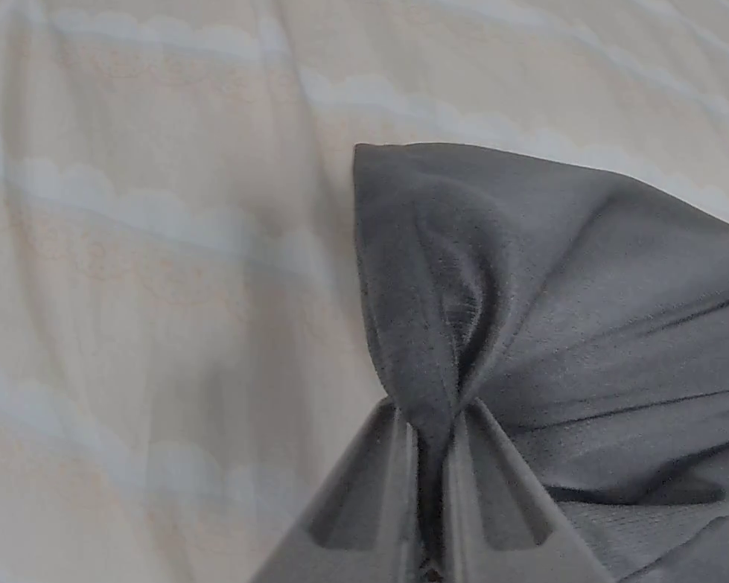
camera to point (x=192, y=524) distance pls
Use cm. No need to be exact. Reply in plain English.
Somewhere near 12 centimeters.

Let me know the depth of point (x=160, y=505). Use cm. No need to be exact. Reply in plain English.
Estimated at 12 centimeters.

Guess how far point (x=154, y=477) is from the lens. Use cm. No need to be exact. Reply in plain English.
Roughly 12 centimeters.

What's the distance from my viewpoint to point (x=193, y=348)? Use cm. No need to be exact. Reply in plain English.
That's 12 centimeters.

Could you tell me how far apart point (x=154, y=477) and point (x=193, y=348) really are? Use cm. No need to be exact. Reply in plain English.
It comes to 4 centimeters.

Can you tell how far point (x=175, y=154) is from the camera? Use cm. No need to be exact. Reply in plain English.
That's 13 centimeters.

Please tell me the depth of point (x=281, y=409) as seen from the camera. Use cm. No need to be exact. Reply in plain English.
It's about 12 centimeters away.

